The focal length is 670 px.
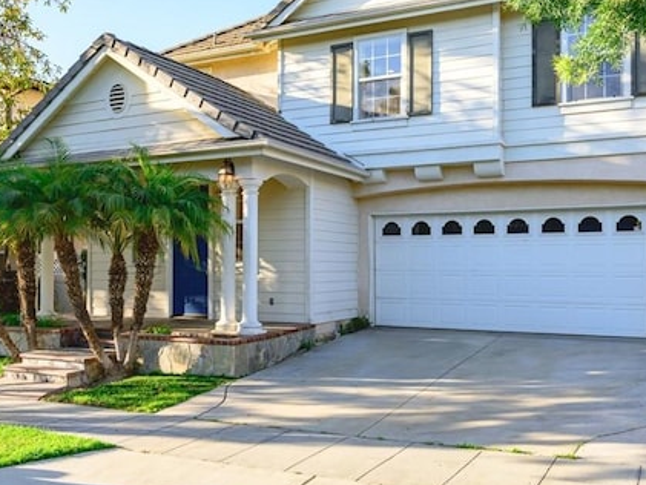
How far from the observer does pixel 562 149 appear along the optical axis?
11705 mm

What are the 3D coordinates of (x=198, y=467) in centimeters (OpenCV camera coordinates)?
(-109, 197, 600)

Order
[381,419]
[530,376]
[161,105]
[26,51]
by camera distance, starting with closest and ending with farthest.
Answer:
[381,419] → [530,376] → [161,105] → [26,51]

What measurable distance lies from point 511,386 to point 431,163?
491 cm

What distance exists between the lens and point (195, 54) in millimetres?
14915

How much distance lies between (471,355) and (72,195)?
20.7 ft

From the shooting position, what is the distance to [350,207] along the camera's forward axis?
13.4 m

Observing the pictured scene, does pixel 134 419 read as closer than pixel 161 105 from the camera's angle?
Yes

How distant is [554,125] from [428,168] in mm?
2311

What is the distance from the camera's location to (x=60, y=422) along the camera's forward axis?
765cm

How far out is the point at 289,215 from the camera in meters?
12.3

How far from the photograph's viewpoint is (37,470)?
5.93 meters

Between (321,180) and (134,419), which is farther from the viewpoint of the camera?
(321,180)

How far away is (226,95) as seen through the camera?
1222 cm

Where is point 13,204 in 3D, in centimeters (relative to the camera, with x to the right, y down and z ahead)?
(-417, -51, 903)

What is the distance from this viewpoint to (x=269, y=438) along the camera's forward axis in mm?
6959

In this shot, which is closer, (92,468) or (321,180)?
(92,468)

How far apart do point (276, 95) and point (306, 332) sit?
541cm

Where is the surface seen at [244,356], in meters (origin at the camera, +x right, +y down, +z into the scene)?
(-1.14, 1.65, 9.83)

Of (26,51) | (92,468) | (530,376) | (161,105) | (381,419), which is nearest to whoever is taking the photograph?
(92,468)

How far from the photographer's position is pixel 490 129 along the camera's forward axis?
11874 millimetres

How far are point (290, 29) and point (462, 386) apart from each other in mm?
7801

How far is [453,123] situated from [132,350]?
6743 mm
